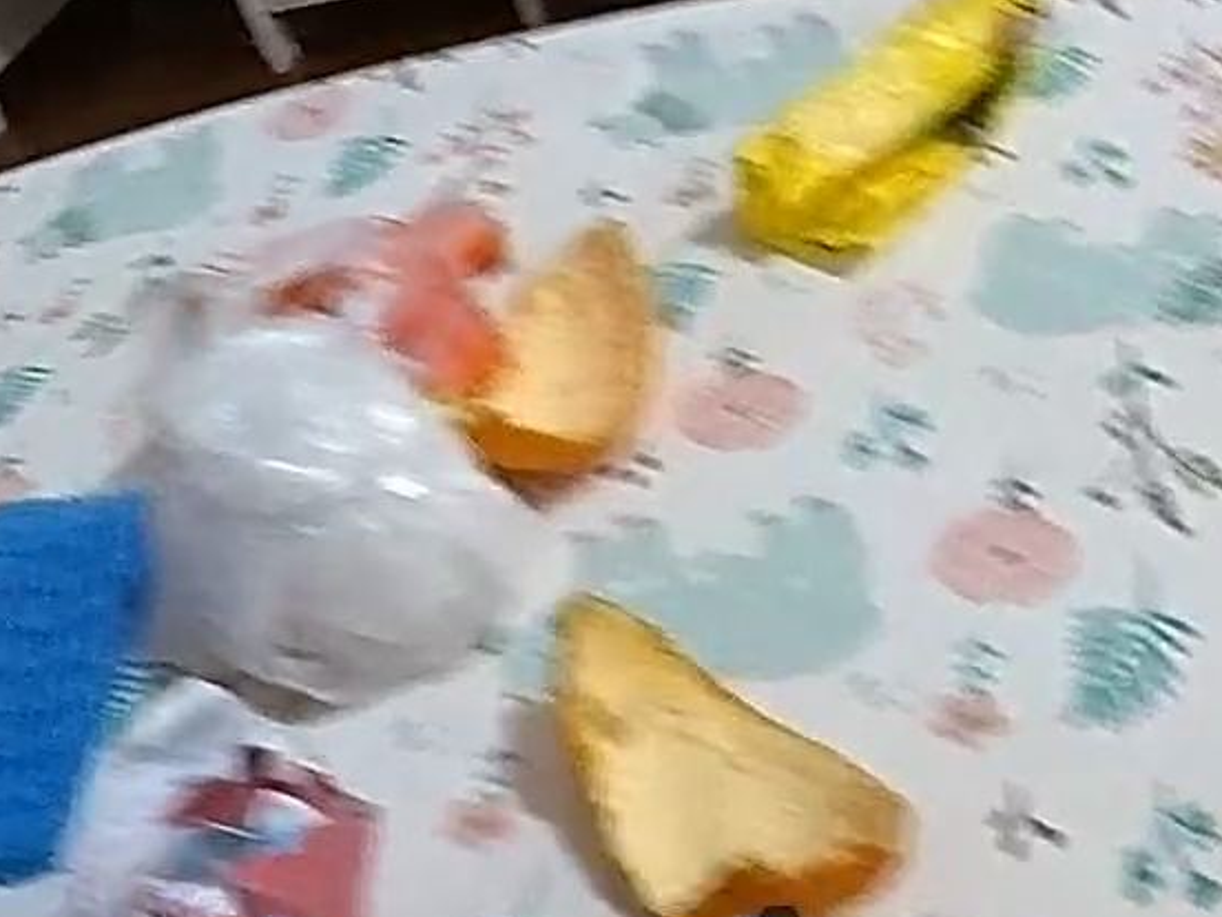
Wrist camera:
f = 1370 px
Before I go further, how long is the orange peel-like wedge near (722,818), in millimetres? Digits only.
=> 52
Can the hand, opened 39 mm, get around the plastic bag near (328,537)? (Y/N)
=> N
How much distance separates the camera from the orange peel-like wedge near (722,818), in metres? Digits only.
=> 0.183
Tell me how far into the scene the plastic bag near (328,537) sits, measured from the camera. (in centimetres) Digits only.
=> 21.5
